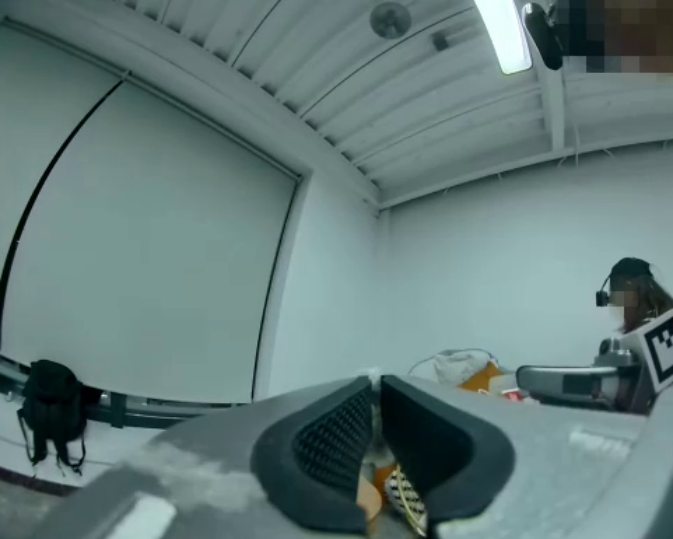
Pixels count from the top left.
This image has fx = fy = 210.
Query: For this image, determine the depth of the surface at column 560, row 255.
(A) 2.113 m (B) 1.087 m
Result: (B)
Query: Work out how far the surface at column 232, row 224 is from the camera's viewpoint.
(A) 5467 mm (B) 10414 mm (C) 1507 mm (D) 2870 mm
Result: (C)
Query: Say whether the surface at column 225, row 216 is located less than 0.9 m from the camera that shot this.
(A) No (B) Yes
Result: (A)
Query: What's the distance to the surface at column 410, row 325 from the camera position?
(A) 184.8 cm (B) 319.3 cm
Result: (A)
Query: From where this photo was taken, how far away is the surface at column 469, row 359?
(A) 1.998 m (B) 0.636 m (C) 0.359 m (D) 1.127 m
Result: (D)
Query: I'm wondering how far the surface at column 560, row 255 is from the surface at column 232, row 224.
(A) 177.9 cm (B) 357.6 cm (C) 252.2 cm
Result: (C)
